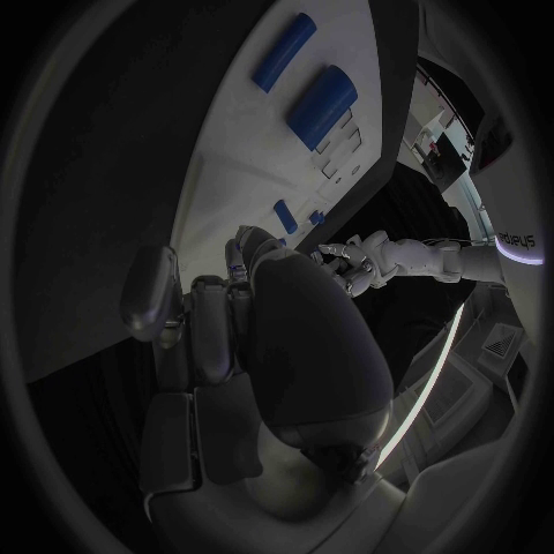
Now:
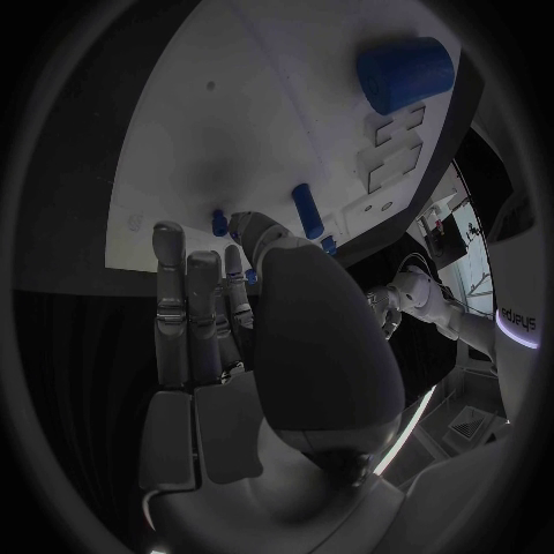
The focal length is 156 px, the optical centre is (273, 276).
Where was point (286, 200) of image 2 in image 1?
[272, 212]
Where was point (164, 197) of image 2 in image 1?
[203, 247]
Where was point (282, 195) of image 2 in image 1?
[268, 212]
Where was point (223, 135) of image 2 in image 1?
[227, 207]
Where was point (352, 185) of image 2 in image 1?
[317, 175]
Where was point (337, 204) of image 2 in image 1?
[311, 191]
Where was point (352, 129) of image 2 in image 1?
[300, 152]
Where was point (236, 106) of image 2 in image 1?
[230, 193]
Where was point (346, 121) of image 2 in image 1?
[294, 152]
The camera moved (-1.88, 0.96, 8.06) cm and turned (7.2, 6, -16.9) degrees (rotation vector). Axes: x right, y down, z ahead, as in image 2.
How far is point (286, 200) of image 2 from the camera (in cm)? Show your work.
Match in image 1: (272, 212)
Lens distortion: too large to triangulate
Depth ≈ 13.2 cm
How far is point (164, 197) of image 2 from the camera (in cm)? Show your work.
Match in image 1: (203, 247)
Lens distortion: too large to triangulate
Depth ≈ 8.1 cm
